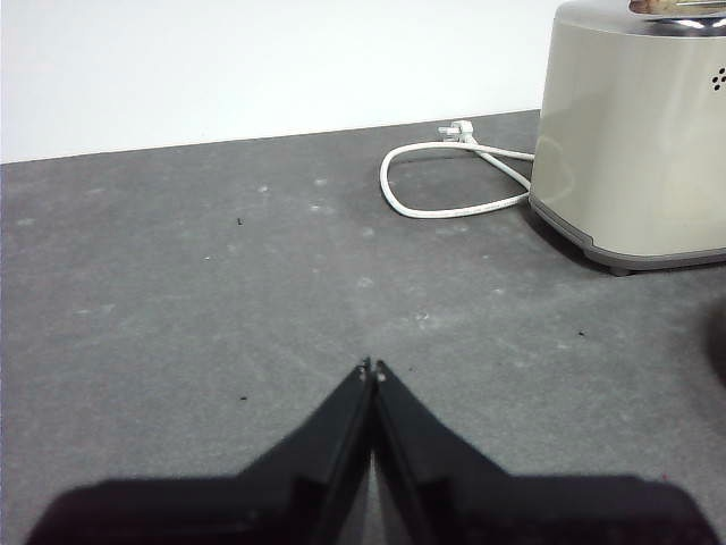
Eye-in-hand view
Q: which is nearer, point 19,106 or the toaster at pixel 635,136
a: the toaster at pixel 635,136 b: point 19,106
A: a
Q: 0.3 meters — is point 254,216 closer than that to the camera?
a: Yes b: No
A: b
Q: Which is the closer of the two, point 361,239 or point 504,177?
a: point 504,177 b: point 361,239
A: b
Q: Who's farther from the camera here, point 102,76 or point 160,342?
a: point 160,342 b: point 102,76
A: b
